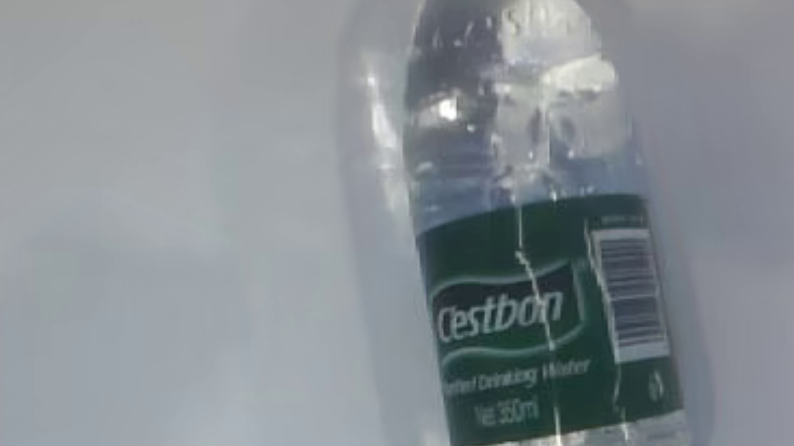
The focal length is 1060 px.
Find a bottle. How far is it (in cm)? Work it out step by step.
Position in the image: (570, 440)
Edge pixels: (411, 215), (644, 176)
Span in the image = sqrt((644 - 411)^2 + (215 - 176)^2) = 236 px
True span ≈ 5.8 cm
Depth = focal length * true span / span in the image = 1060 * 5.8 / 236 = 26.1 cm
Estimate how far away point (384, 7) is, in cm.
30.2
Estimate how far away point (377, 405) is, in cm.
29.5
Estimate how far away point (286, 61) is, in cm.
30.0
